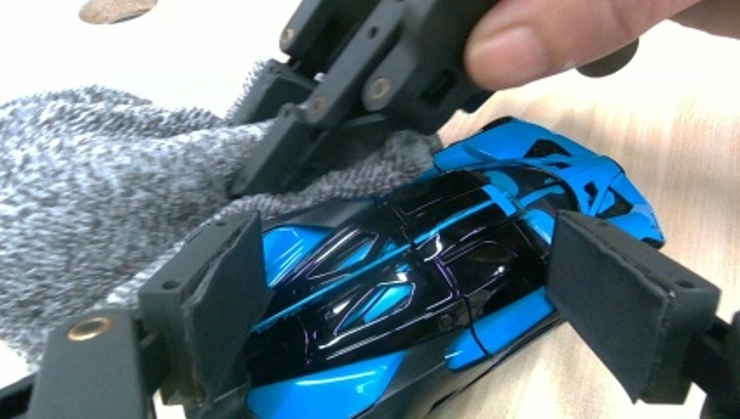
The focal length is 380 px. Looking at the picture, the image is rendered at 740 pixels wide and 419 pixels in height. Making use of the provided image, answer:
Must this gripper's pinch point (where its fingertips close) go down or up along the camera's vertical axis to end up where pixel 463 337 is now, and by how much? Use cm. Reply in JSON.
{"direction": "down", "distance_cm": 2.3}

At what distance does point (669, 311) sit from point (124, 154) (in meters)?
0.120

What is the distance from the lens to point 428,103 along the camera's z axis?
0.088 m

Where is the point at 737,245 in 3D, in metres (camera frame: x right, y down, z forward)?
(0.131, 0.013, 0.135)

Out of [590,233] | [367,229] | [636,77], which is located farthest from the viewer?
[636,77]

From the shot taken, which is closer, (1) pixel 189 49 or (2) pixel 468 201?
(2) pixel 468 201

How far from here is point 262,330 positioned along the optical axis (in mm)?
85

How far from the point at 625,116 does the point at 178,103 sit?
213mm

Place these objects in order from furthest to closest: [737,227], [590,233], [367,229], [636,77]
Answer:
1. [636,77]
2. [737,227]
3. [367,229]
4. [590,233]

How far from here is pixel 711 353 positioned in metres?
0.057

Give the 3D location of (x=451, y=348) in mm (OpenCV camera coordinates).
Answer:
(19, 32, 89)

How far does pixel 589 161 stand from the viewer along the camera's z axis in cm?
13.1

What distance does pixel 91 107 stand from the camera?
0.106m

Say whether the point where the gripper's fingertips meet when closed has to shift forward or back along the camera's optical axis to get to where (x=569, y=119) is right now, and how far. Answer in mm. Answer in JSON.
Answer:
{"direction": "forward", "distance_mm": 61}

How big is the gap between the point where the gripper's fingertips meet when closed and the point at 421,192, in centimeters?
1.4

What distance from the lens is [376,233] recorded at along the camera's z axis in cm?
10.1

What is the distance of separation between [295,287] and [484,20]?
2.91 inches

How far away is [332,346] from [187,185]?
0.186 ft

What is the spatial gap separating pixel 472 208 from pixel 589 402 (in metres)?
0.064

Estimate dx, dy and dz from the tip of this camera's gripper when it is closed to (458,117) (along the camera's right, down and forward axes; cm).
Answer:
(3.1, -5.0, 6.2)

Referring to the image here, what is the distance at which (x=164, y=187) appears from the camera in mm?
98

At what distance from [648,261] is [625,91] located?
15.7 cm

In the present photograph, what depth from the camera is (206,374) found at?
62mm

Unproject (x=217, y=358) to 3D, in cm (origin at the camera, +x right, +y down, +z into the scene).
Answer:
(-2.6, 2.6, 6.5)

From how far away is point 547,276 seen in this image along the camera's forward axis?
0.099m

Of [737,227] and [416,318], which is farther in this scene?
[737,227]

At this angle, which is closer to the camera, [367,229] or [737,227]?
[367,229]
